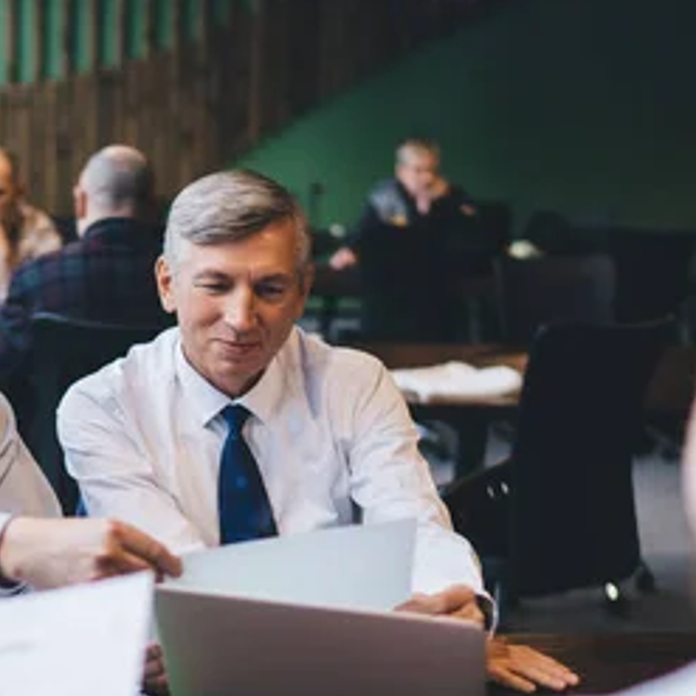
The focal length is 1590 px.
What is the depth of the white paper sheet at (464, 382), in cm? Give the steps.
Opposite edges: (395, 383), (522, 379)
Real span: about 35.6 cm
Apparent span = sqrt((522 - 395)^2 + (383 - 379)^2) = 127 px
Depth = focal length * real span / apparent span = 1590 * 35.6 / 127 = 445.7 cm
